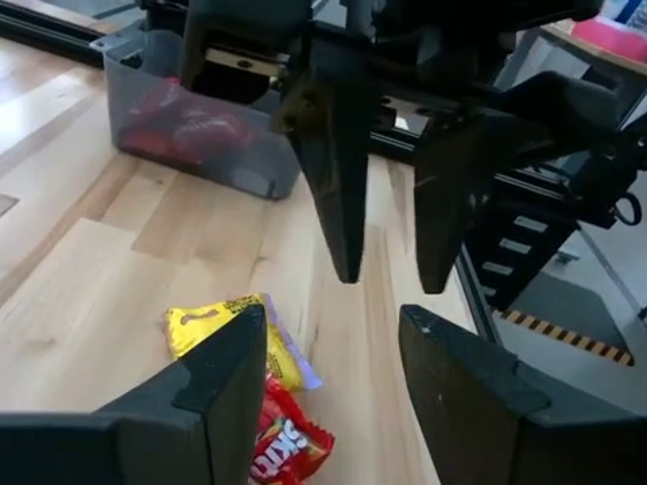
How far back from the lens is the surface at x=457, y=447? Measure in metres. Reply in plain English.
It's roughly 0.077m from the lens.

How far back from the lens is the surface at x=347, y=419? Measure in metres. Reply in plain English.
It's roughly 0.253m from the lens.

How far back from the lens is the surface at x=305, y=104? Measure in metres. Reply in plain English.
It's roughly 0.168m from the lens.

